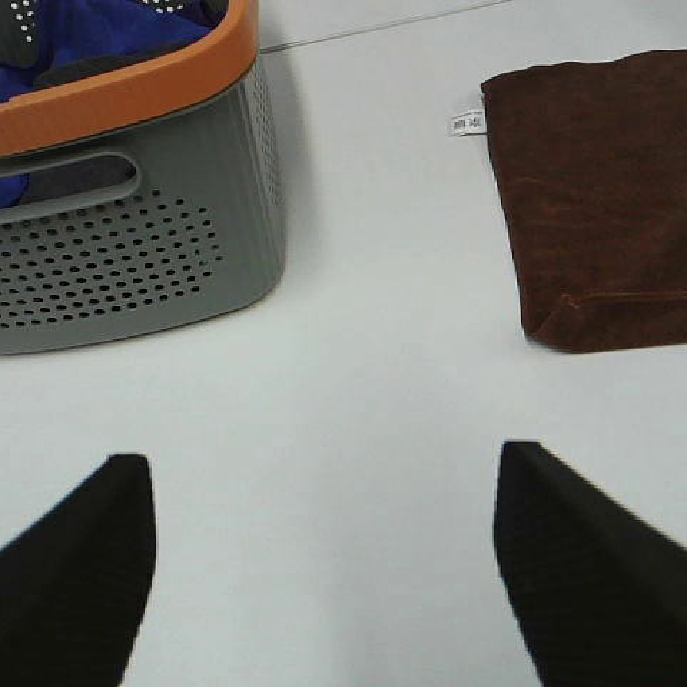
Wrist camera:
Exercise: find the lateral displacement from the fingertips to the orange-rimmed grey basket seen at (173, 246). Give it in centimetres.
left 8.1
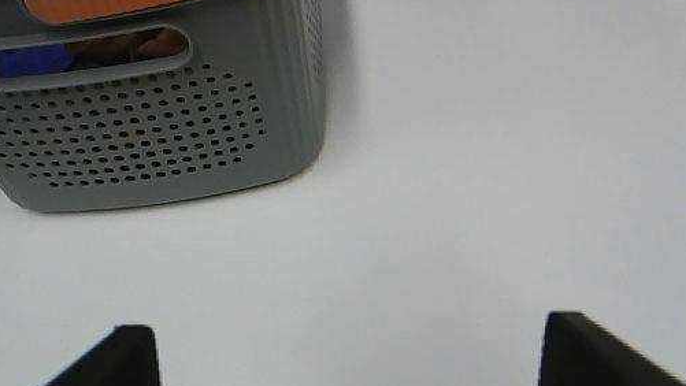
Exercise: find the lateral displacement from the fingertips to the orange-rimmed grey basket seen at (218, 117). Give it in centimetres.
left 7.3
